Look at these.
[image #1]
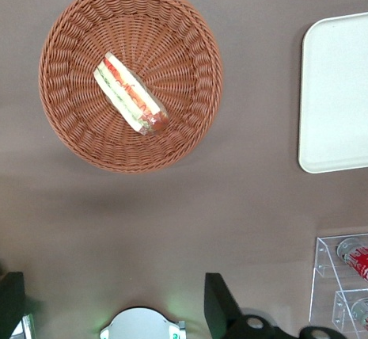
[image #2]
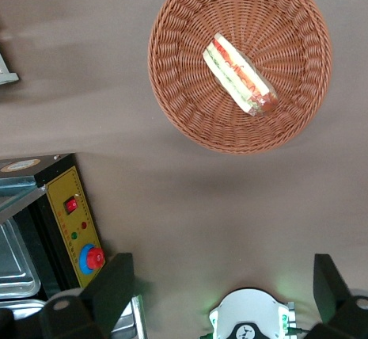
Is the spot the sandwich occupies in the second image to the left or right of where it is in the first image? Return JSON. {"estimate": "right"}
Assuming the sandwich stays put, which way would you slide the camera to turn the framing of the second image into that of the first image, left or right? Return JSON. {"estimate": "right"}
